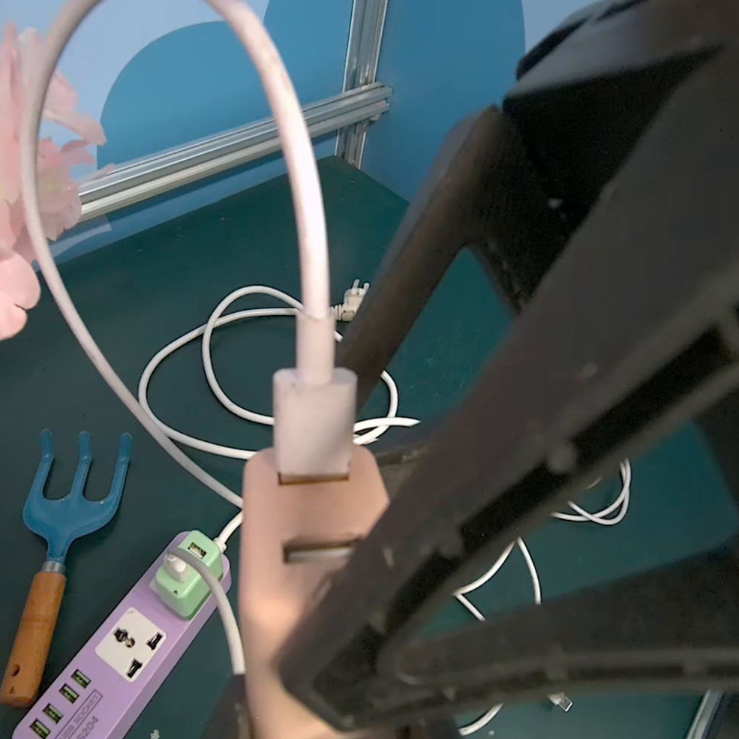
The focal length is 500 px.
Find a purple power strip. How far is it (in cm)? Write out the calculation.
Position in the image: (110, 723)
Endpoints: (93, 635), (160, 686)
Size in pixels = sqrt((160 - 93)**2 + (686 - 635)**2) = 84 px
True size ~ 5.3 cm
Distance from the camera = focal length * true size / size in pixels = 500 * 5.3 / 84 = 31.5 cm
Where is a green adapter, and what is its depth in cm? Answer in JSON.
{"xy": [188, 575], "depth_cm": 32.5}
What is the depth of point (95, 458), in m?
0.434
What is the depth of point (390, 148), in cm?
77.1
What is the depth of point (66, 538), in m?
0.379
